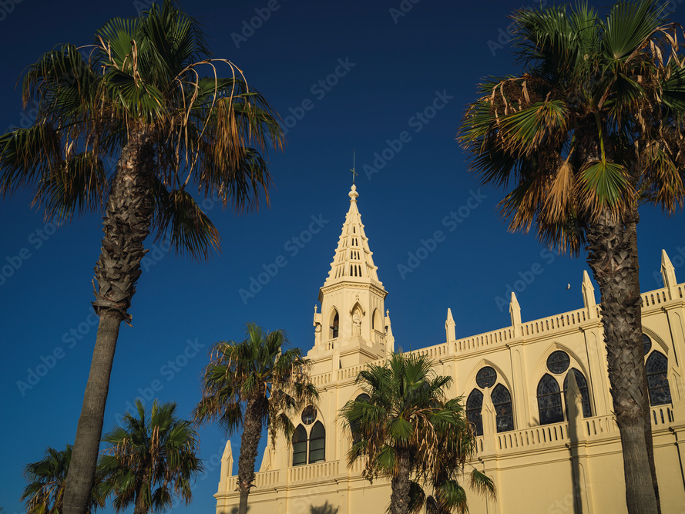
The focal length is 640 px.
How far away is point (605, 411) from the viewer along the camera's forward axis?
85.6ft

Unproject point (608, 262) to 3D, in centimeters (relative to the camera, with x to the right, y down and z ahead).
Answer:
(424, 9, 1014)

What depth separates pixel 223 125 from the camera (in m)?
10.4

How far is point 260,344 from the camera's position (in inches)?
854

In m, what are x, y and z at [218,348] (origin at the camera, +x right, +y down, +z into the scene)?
(-4.13, 3.06, 21.46)

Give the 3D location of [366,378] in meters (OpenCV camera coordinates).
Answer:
(0.73, 3.70, 19.46)

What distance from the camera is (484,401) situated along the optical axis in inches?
1029

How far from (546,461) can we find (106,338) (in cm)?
1869

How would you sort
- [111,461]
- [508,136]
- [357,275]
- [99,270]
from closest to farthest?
[99,270], [508,136], [111,461], [357,275]

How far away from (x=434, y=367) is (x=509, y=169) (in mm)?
20638

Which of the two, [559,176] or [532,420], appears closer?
[559,176]

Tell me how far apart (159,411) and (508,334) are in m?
16.5

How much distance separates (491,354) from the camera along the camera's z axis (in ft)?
99.9

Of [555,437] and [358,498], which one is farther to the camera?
[358,498]

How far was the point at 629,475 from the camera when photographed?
9190 mm

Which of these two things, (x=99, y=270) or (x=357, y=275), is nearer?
(x=99, y=270)

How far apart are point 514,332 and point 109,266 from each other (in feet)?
77.3

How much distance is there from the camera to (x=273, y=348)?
71.8 feet

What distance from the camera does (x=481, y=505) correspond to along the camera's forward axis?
24171 millimetres

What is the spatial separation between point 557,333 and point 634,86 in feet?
65.5

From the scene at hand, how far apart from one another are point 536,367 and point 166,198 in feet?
71.7

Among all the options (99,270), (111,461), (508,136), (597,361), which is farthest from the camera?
(597,361)

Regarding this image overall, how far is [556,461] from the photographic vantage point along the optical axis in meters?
23.0
